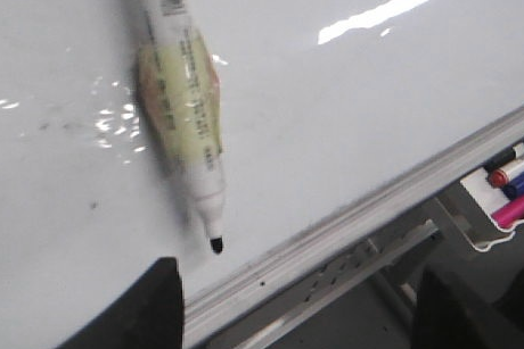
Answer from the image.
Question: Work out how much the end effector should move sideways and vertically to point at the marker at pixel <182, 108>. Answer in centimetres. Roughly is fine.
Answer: left: 4 centimeters; up: 1 centimeter

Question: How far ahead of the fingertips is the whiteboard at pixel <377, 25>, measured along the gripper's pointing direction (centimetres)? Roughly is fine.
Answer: about 18 centimeters

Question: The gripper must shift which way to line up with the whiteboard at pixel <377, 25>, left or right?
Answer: right

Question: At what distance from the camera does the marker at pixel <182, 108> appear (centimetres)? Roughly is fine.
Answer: about 20 centimeters

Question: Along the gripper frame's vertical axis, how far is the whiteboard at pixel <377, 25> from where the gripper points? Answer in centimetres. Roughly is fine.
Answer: up: 3 centimeters

